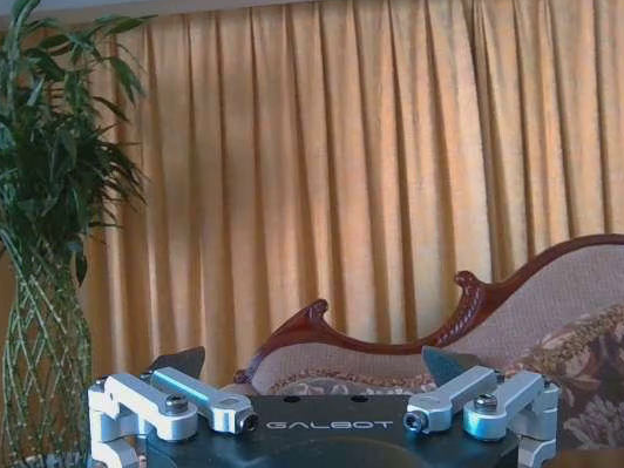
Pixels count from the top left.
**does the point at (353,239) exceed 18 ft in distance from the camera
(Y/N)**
N

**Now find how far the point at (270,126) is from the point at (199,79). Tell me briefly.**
They're about 1.4 ft apart.

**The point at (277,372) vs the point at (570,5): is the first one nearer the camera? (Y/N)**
Y

